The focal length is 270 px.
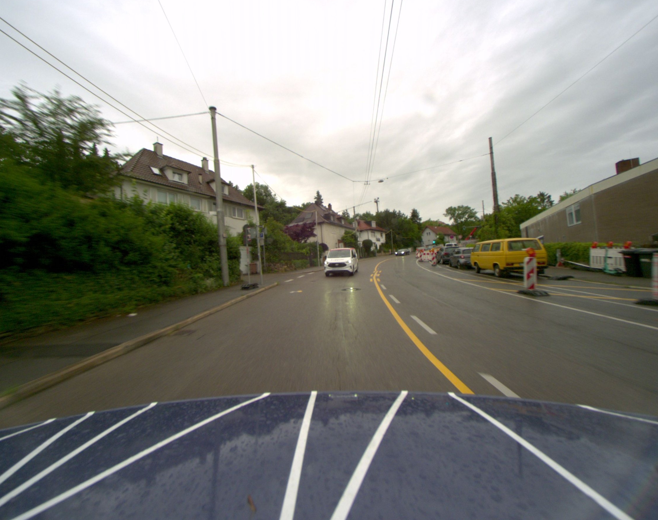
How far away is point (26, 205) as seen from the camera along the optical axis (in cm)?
528

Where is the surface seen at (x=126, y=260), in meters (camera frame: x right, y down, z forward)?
(-6.13, 0.02, 7.72)

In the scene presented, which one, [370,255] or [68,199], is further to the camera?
[370,255]

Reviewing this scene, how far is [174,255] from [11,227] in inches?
258

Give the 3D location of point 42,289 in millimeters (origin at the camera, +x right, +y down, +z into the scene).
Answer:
(-6435, 661, 5631)

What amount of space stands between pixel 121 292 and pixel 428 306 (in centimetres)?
932

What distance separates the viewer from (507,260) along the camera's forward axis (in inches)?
514

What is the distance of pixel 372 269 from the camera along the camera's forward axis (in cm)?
2577

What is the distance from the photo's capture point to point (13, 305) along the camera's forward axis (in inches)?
194

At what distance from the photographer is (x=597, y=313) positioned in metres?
7.17

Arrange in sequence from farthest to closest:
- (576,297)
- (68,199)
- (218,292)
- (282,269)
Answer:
1. (282,269)
2. (218,292)
3. (576,297)
4. (68,199)

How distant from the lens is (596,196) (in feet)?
81.8

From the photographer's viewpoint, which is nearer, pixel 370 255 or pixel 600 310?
pixel 600 310

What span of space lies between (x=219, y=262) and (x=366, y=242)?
42820mm

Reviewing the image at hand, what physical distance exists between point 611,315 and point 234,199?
29.5 metres

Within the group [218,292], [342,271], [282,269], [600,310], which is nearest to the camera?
[600,310]

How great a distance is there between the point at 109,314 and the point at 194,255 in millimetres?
4963

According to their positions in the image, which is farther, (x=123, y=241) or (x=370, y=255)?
(x=370, y=255)

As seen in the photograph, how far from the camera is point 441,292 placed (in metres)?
11.3

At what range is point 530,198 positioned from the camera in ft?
230

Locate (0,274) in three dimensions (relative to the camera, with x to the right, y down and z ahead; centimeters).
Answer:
(-713, 31, 540)

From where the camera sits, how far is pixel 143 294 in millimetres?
8187

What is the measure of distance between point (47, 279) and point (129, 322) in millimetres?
1973
